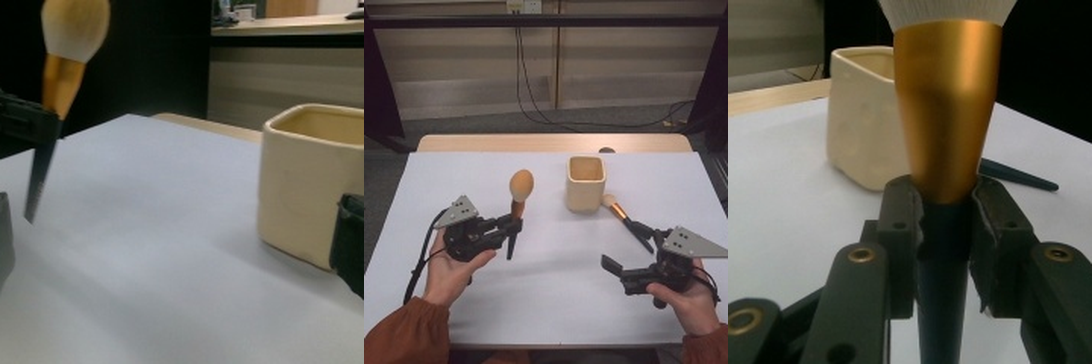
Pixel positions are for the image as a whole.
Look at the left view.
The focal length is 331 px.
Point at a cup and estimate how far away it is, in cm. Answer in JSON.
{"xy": [331, 178], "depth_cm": 22.0}
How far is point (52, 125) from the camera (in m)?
0.244
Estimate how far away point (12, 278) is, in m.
0.289
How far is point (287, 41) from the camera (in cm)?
109.9
